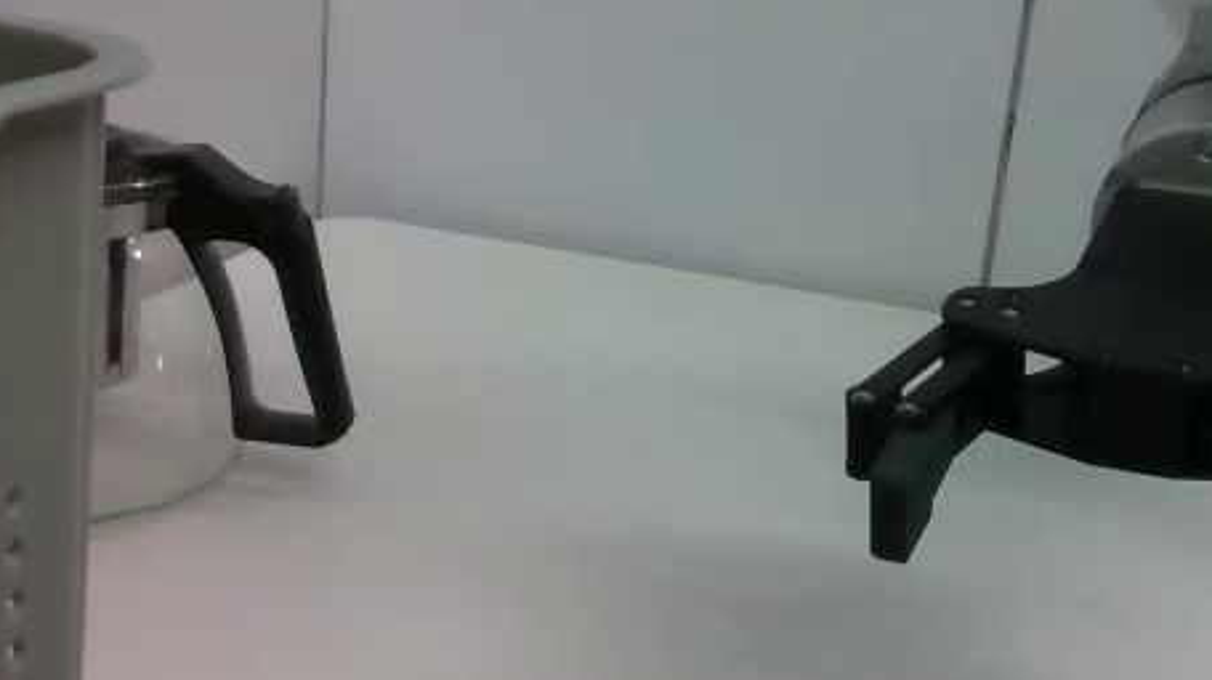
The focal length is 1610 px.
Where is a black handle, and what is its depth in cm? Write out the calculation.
Location: (221, 205)
Endpoints: (212, 149), (314, 445)
Apparent size = √((314 − 212)² + (445 − 149)²) = 313 px
True size ≈ 10.9 cm
Distance = focal length × true size / apparent size = 1610 × 10.9 / 313 = 56.1 cm
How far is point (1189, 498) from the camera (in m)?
0.673
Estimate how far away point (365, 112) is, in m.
0.935
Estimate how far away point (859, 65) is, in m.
0.878
